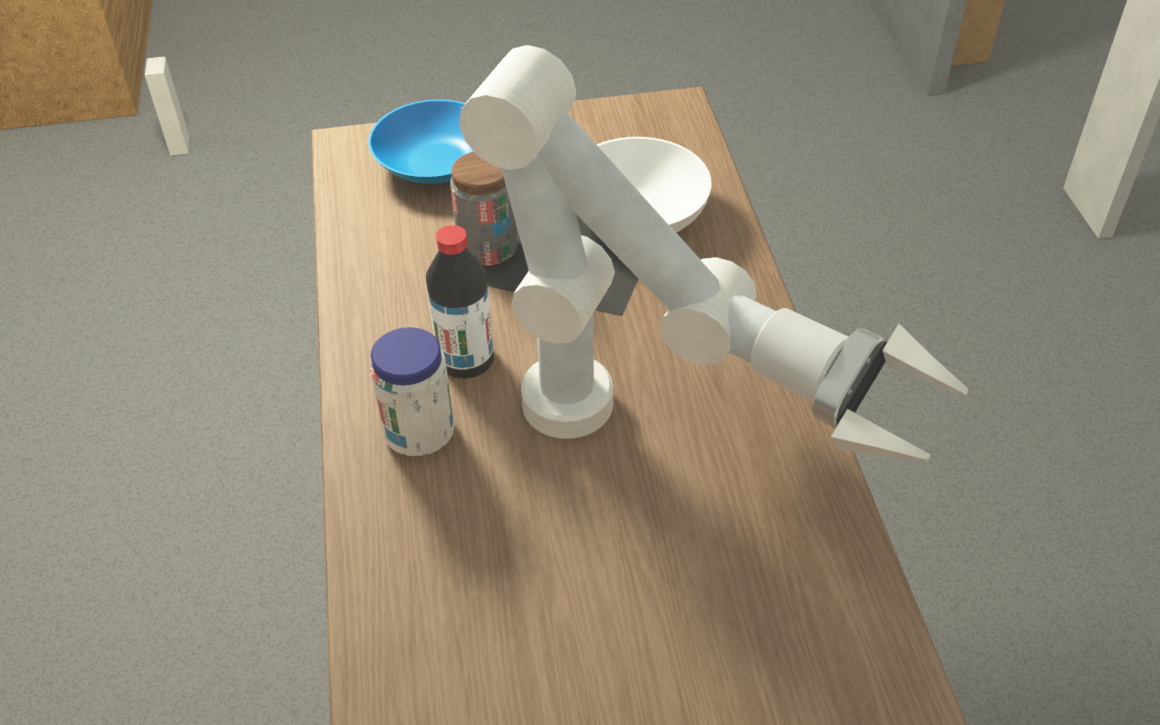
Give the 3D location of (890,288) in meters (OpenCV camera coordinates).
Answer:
(0.680, -0.162, 2.708)

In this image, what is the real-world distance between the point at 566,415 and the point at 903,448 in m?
0.34

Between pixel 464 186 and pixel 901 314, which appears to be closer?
pixel 464 186

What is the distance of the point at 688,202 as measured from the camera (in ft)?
5.00

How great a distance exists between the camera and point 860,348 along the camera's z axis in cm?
113.0

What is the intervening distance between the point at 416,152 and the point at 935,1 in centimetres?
193.0

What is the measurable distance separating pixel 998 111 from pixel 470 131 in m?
2.44

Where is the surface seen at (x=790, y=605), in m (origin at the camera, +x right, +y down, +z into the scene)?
(0.195, 0.225, 1.143)

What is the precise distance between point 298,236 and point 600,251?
1.81 meters

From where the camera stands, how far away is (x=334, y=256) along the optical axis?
4.876 ft

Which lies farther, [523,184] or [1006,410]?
[1006,410]

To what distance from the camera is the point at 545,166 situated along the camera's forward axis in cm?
106.8

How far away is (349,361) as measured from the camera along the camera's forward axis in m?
1.37

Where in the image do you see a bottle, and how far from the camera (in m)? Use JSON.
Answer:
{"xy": [459, 305], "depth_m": 1.266}

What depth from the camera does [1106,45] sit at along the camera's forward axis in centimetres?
334.7

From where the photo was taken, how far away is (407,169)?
5.222 ft

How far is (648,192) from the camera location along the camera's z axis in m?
1.55

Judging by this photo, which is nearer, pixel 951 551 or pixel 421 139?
pixel 421 139
